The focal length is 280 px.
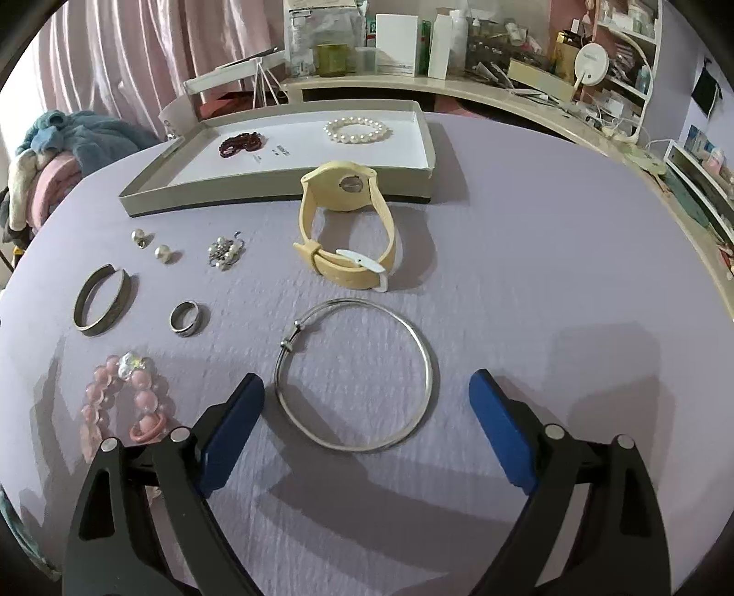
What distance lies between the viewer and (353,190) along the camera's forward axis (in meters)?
0.167

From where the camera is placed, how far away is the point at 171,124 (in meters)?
0.463

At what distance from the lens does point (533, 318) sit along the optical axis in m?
0.136

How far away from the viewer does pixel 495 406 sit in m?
0.086

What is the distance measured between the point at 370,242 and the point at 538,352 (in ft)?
0.376

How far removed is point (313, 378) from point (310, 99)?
2.296ft

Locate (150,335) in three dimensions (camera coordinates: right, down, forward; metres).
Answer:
(-0.130, 0.023, 0.132)

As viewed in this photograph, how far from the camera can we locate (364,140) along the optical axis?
0.251 m

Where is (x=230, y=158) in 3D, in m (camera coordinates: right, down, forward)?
(-0.146, -0.150, 0.253)

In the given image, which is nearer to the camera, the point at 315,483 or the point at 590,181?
the point at 315,483

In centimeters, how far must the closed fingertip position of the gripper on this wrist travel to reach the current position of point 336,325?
2.9

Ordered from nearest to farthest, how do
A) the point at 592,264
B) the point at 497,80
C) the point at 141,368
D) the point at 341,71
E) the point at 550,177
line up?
the point at 141,368, the point at 592,264, the point at 550,177, the point at 341,71, the point at 497,80

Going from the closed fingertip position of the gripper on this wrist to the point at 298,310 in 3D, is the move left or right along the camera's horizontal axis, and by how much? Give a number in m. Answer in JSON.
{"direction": "left", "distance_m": 0.036}

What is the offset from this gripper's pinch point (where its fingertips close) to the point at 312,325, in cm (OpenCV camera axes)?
(-2.8, -2.3, 0.8)

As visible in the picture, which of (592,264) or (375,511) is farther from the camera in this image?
(592,264)

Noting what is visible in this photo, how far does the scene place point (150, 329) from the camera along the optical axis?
13.4 centimetres

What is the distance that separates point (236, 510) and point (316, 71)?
0.808m

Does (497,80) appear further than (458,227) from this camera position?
Yes

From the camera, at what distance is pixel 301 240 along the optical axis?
172 millimetres

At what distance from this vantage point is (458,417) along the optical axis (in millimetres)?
109

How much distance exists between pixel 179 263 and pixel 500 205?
24.1cm

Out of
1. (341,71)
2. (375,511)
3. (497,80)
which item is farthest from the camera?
(497,80)

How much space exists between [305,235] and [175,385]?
106mm

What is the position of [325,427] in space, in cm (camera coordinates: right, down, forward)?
(-1.7, 5.4, 10.8)

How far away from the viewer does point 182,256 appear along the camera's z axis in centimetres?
16.9

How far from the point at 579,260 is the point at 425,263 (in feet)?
0.400

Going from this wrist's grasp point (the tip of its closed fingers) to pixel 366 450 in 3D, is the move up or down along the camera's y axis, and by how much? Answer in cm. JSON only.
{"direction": "down", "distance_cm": 2.5}
